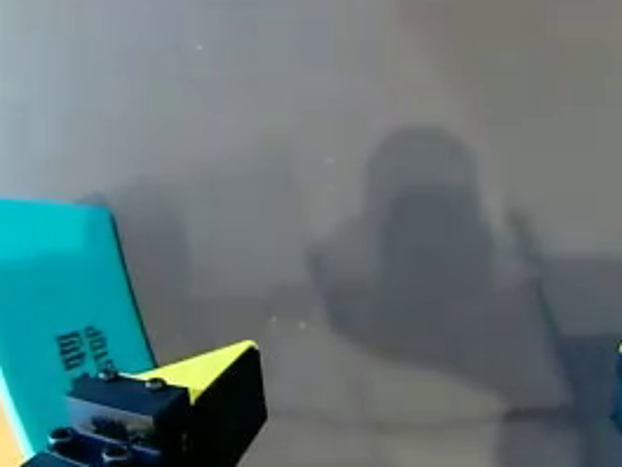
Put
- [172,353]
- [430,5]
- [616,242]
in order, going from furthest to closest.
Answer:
[172,353] → [430,5] → [616,242]

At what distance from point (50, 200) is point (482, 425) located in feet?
1.166

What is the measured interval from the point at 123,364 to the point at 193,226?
106mm

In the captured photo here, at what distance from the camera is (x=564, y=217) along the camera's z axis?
0.275 meters

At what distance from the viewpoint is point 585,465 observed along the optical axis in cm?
27.6

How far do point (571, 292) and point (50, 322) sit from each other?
31.2 centimetres

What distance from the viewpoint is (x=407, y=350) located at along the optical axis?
301 millimetres

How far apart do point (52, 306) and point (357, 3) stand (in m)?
0.270

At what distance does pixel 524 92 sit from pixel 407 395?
0.678ft

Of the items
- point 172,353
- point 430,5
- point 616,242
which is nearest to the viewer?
point 616,242

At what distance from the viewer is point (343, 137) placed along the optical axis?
306 millimetres

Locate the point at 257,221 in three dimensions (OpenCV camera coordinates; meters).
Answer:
(-0.035, -0.007, 0.320)

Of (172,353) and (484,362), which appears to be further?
(172,353)

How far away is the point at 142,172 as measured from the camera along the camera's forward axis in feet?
1.117

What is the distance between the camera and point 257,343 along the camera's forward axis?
0.324 meters

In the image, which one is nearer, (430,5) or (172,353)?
(430,5)

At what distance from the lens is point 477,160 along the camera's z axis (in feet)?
0.941

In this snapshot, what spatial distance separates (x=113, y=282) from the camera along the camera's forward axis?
12.92 inches

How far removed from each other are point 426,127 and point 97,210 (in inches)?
9.25

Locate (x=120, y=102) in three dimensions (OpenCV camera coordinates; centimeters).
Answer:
(-14.6, -9.1, 34.5)

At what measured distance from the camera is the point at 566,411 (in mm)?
278

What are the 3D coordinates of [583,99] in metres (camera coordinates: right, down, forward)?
(0.169, -0.083, 0.269)
